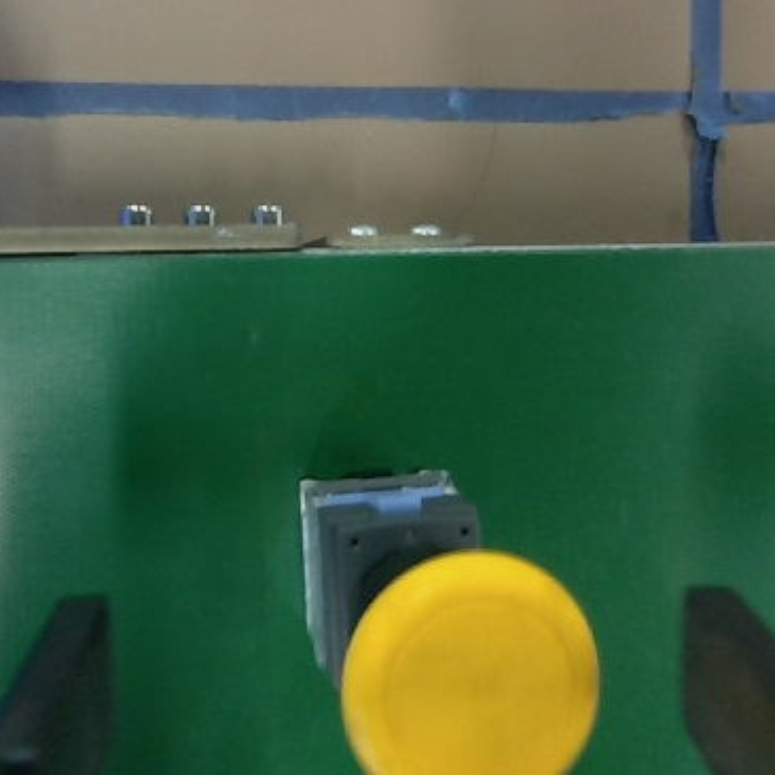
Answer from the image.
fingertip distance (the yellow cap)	0.017 m
